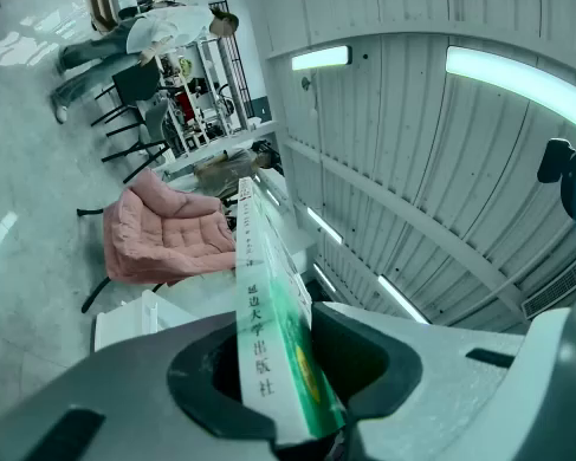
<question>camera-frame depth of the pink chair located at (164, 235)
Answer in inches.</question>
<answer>40.3 inches.</answer>
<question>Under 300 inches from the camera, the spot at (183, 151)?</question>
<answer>Yep.</answer>
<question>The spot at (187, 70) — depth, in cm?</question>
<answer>200.6 centimetres.</answer>
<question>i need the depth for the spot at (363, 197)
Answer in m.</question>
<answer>2.707 metres.</answer>
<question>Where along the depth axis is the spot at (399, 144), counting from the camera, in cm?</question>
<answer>166.3 centimetres.</answer>
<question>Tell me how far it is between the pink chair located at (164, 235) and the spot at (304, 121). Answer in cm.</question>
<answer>312.7 centimetres.</answer>
